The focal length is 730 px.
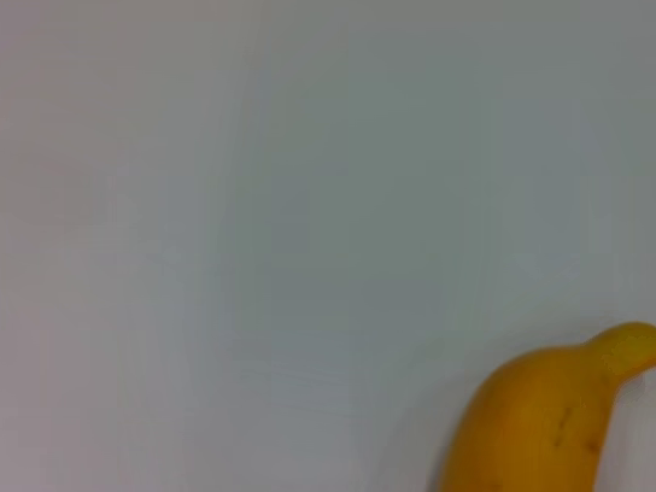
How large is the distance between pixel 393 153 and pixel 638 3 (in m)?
0.146

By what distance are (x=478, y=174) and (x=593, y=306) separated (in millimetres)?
68

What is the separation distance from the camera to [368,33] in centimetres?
32.4

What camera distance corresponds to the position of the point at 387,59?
12.62 inches

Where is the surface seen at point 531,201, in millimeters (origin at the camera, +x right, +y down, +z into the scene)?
(82, -18, 294)

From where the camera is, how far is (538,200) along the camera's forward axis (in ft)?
0.966

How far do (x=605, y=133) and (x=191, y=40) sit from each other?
0.180 metres

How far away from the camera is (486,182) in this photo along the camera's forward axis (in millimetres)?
296

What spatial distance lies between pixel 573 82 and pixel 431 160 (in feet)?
0.256

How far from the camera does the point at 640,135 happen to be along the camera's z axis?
30.8 centimetres

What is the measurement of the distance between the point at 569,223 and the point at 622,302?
0.036 m

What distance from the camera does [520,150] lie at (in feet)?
0.991

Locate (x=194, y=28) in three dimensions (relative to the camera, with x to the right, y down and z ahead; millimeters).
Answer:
(-58, -94, 320)

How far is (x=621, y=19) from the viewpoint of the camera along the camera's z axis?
1.107 ft

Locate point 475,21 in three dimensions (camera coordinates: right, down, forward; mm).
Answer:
(67, -102, 331)

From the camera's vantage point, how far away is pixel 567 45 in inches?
12.98

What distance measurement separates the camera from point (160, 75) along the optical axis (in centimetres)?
31.2

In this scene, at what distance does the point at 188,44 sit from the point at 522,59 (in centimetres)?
14.6
